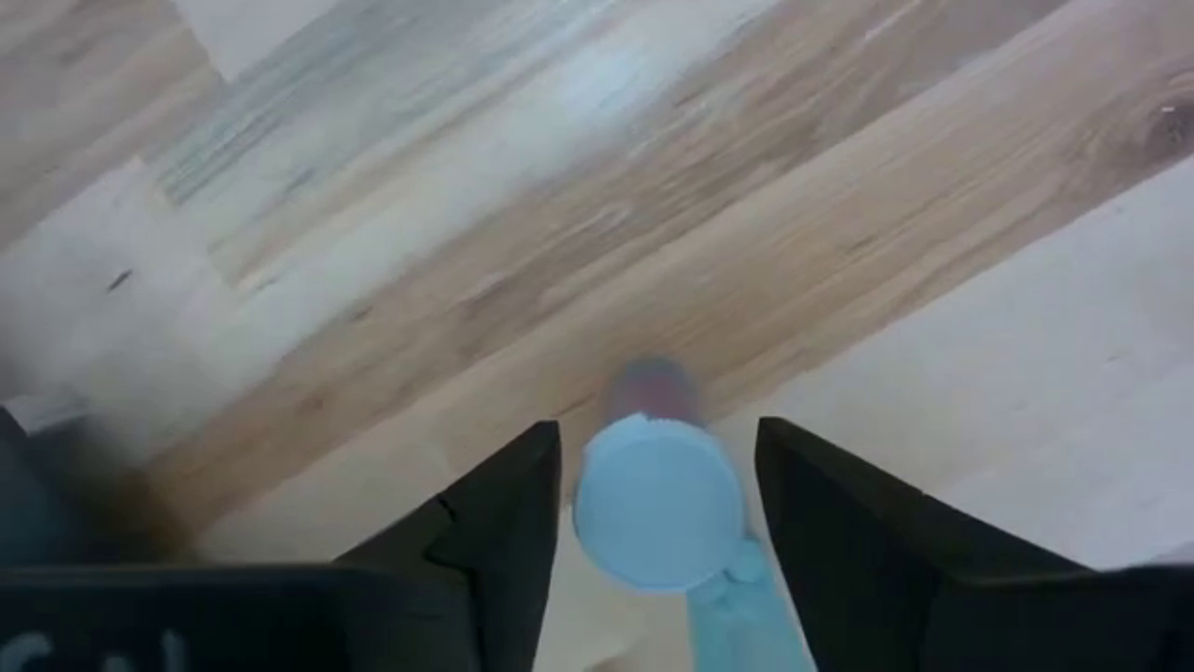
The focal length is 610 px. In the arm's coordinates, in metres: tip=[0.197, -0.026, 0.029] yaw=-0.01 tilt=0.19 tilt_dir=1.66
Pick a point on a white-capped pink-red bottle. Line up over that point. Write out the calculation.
White-capped pink-red bottle: pixel (653, 504)
Where the gripper would land: (658, 447)
Error right in the image: about -0.002 m
Error up in the image: about -0.002 m
Image right, in the arm's axes = (cos(yaw), sin(yaw)) = (cos(-0.01), sin(-0.01)) = (1.000, -0.010)
Image up, in the arm's axes = (-sin(yaw), cos(yaw)) = (0.010, 1.000)
Move = error right * image right + error up * image up = -0.002 * (1.000, -0.010) + (-0.002) * (0.010, 1.000) = (-0.002, -0.002) m
Target = tip + move = (0.197, -0.026) + (-0.002, -0.002) = (0.195, -0.028) m
Length of the move = sqrt((-0.002)^2 + (-0.002)^2) = 0.003 m
Lined up before moving (within 0.02 m)? 0.003 < 0.02, so yes
